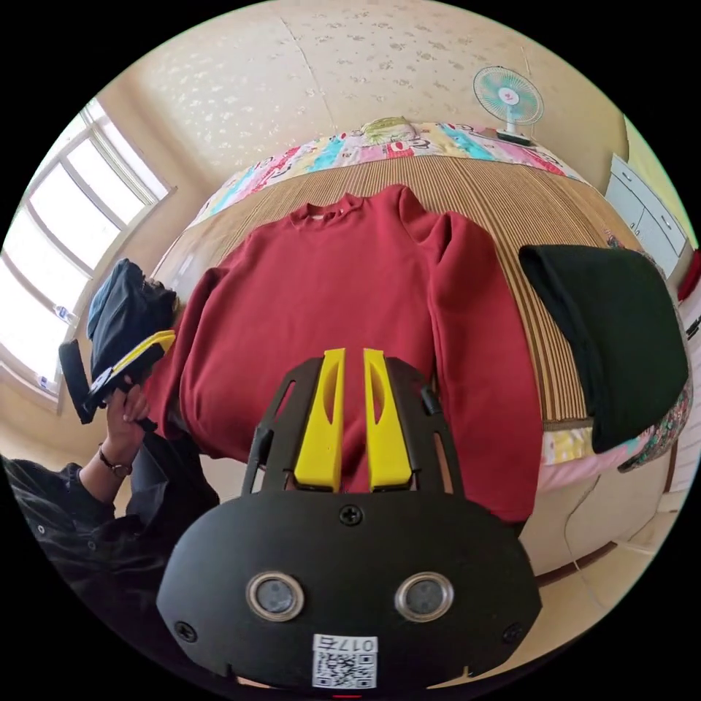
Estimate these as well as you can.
(1) Between the point at (529,409) and the point at (526,410), how far is it? Use m.
Solution: 0.006
(2) how far the point at (515,280) from the point at (274,198)
Use m.
Solution: 1.007
(3) I'd like to know which is nearer the camera: the point at (274,198) or the point at (526,410).
Solution: point at (526,410)
(4) Pick the farther one: the point at (290,197) or the point at (388,200).
Solution: point at (290,197)
(5) The point at (515,280) and the point at (329,212): how much farther off is the second one? Use m.
Solution: 0.220
(6) dist the point at (388,200) to the point at (329,212)? Use m.
Solution: 0.185
(7) depth from camera for the point at (529,409)
Use m.
Solution: 0.223
